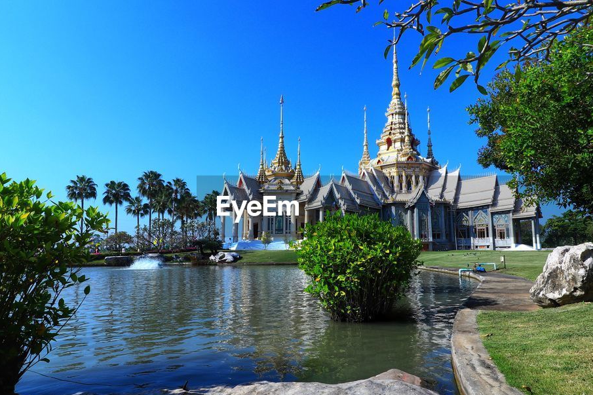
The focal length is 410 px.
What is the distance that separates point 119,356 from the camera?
23.5 ft

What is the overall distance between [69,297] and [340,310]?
12.2 meters

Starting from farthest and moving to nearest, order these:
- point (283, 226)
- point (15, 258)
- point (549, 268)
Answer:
point (283, 226) → point (549, 268) → point (15, 258)

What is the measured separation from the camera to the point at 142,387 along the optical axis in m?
5.34

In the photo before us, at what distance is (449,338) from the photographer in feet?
24.4

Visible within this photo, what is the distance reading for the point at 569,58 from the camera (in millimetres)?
10440

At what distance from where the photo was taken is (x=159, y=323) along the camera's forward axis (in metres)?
10.1

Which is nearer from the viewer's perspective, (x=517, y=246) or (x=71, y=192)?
(x=517, y=246)

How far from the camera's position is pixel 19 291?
4.42 m

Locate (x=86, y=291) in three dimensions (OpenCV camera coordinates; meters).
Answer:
(-2.19, 0.99, 4.43)

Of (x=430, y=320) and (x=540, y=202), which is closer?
(x=430, y=320)

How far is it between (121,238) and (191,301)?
5224 centimetres

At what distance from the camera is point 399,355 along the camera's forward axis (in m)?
6.44

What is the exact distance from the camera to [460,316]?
314 inches

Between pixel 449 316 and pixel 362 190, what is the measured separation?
4267 cm

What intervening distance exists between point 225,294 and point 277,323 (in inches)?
271

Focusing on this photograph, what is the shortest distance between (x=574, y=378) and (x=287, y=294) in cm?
1203

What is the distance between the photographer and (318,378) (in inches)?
217

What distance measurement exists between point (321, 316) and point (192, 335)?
3.21 metres

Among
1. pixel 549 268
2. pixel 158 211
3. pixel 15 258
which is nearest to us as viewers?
pixel 15 258

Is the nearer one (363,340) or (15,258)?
(15,258)

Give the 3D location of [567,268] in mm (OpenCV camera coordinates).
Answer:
(6008, 1584, 8682)

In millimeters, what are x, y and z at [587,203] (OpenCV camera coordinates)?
(9014, 187, 12150)
